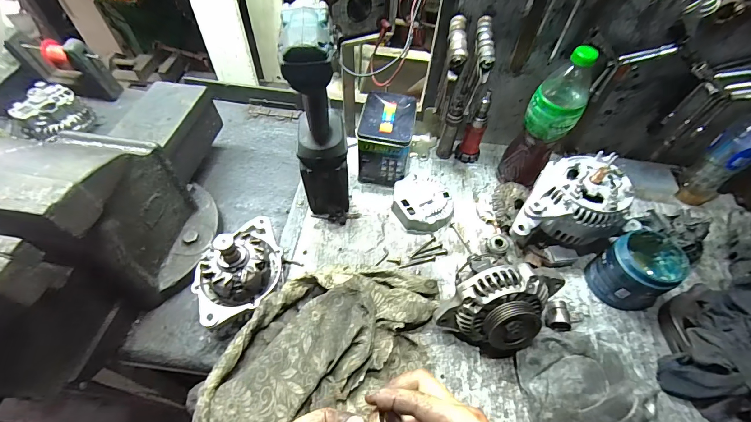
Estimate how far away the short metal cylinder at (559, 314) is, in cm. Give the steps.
Opposite edges: (558, 300), (558, 331)
Real span ≈ 4.7 cm
Span in pixels = 331 - 300 = 31 px
Focal length ≈ 340 px
Distance from the camera = focal length * real span / span in pixels = 340 * 4.7 / 31 = 51.5 cm
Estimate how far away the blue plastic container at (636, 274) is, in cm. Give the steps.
Opposite edges: (601, 301), (672, 241)
Real span ≈ 14.2 cm
Span in pixels = sqrt((672 - 601)^2 + (301 - 241)^2) = 93 px
Distance from the camera = focal length * real span / span in pixels = 340 * 14.2 / 93 = 51.9 cm
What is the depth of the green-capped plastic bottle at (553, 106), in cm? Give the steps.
Opposite edges: (594, 47), (504, 182)
Real span ≈ 27.1 cm
Span in pixels = sqrt((594 - 504)^2 + (182 - 47)^2) = 162 px
Distance from the camera = focal length * real span / span in pixels = 340 * 27.1 / 162 = 56.9 cm
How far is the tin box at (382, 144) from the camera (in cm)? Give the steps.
Opposite edges: (390, 92), (376, 184)
Real span ≈ 17.8 cm
Span in pixels = sqrt((390 - 376)^2 + (184 - 92)^2) = 93 px
Distance from the camera = focal length * real span / span in pixels = 340 * 17.8 / 93 = 65.1 cm
